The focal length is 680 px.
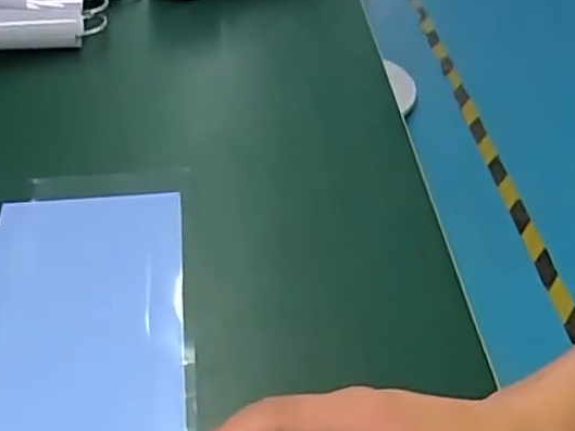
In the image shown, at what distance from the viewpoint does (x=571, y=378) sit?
31.5cm

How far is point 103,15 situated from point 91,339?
30.8cm

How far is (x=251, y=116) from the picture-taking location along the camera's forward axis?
26.84 inches

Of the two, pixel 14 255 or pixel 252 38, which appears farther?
pixel 252 38

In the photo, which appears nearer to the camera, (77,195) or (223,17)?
(77,195)

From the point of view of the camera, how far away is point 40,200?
46.0cm

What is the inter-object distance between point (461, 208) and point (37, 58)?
1.616 metres

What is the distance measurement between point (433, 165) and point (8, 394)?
1.722 m

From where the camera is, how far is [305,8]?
69.3cm

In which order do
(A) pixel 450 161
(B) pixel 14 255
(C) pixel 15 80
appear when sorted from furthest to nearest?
(A) pixel 450 161 → (C) pixel 15 80 → (B) pixel 14 255

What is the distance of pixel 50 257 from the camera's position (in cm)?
44.9

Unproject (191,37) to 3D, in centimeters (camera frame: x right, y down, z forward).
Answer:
(-9.2, -17.2, 64.4)

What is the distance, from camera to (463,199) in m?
2.025

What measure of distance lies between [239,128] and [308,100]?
0.081 m

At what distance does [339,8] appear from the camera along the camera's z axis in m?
0.706

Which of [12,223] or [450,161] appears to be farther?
[450,161]

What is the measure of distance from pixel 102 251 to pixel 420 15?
182.3 cm

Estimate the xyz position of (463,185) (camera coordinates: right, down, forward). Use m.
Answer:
(0.529, -0.092, 2.022)

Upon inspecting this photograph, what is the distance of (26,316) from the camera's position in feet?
1.470

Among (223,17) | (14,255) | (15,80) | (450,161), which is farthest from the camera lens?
(450,161)

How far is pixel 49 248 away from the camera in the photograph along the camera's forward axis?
44.9 centimetres

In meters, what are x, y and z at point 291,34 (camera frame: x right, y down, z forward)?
(0.005, -0.185, 0.678)

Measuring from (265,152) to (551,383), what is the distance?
43.7 cm
